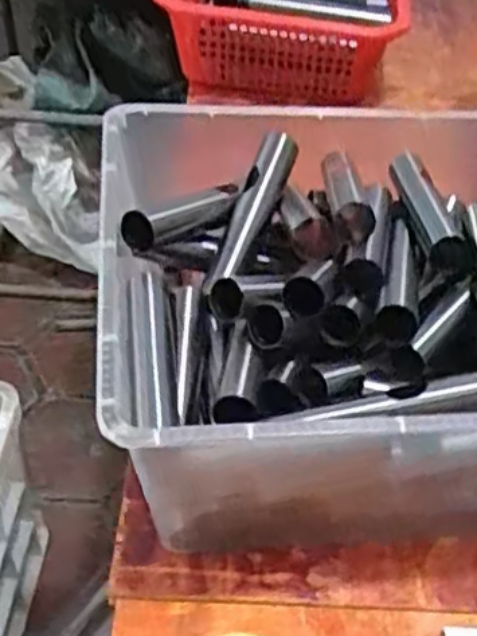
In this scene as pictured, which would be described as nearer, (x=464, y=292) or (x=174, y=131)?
(x=464, y=292)

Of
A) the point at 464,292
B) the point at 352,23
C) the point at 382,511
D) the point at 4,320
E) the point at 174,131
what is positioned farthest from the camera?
the point at 4,320

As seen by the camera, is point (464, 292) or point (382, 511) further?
point (464, 292)

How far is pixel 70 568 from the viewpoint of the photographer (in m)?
1.26

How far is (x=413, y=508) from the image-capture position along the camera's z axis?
0.50 meters

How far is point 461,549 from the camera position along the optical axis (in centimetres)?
52.2

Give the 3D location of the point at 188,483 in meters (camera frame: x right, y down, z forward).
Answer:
(-0.028, 0.093, 0.468)

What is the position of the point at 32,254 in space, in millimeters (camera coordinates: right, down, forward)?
(-391, -113, 1689)

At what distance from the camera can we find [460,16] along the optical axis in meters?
1.13

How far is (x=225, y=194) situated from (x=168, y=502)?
235mm

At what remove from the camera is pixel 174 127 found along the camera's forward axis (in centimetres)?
61.8

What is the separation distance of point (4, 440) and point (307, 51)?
1.864 feet

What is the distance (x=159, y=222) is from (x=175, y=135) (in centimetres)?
9.3

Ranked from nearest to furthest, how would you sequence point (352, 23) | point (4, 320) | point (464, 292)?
point (464, 292)
point (352, 23)
point (4, 320)

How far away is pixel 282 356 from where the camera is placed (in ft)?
1.71

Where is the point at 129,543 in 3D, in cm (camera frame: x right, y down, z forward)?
(-7.0, 14.4, 52.9)

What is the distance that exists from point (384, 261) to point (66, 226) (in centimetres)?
115.5

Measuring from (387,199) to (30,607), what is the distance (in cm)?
85.2

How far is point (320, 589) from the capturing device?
503 mm

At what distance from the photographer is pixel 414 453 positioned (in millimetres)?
462

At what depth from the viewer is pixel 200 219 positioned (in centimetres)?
58.7

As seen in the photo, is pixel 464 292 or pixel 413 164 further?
pixel 413 164

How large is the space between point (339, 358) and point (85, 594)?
82.1 centimetres
